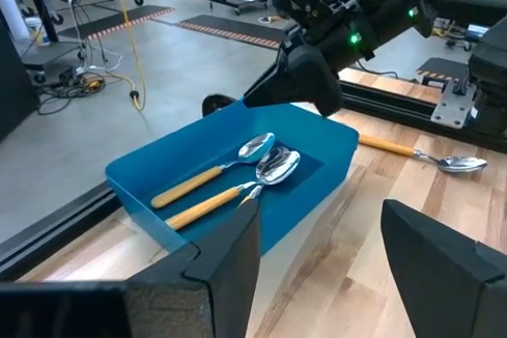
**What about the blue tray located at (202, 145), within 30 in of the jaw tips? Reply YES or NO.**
YES

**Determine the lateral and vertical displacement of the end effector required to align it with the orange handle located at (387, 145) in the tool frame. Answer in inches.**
5.2 in right; 4.2 in down

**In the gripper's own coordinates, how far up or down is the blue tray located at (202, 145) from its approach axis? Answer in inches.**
3.6 in down

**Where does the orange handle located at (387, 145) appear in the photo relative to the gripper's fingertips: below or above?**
Above

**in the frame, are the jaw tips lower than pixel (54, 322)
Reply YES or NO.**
NO

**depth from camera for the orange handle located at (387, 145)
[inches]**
About 20.1 in

